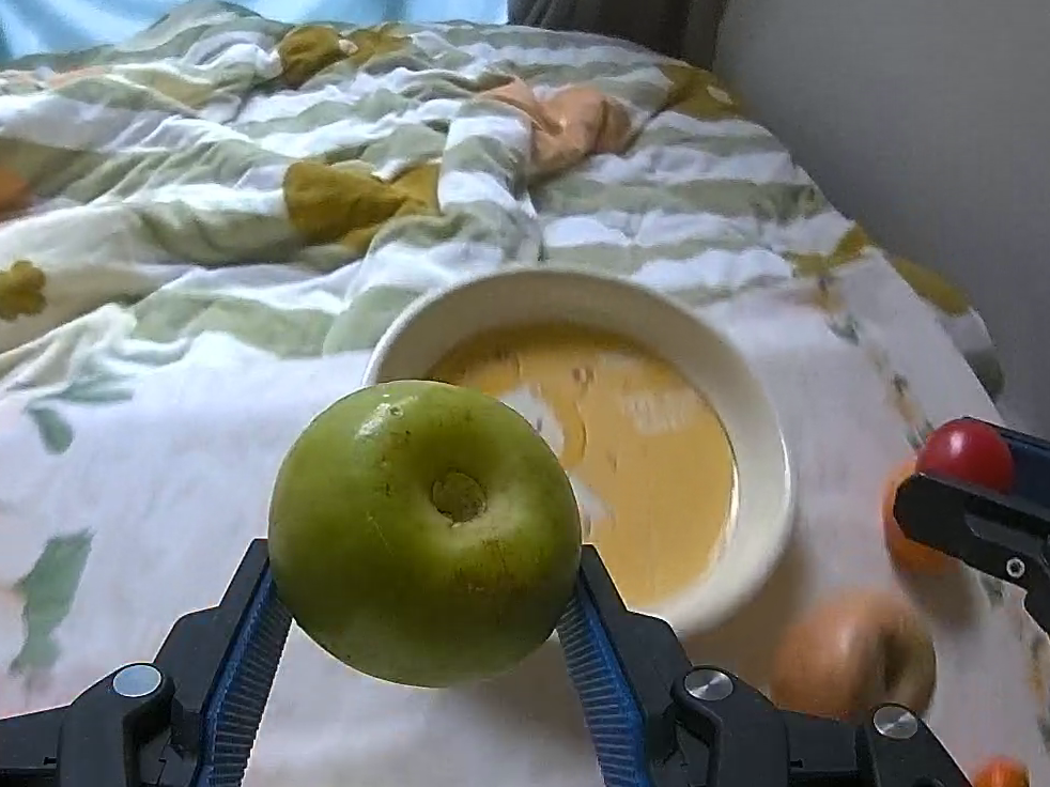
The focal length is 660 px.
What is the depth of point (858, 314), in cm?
39.4
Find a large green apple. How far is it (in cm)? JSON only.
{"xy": [420, 509], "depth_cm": 9.0}
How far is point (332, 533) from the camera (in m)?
0.088
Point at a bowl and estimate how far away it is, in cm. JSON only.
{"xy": [587, 315], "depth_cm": 34.6}
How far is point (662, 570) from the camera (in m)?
0.261
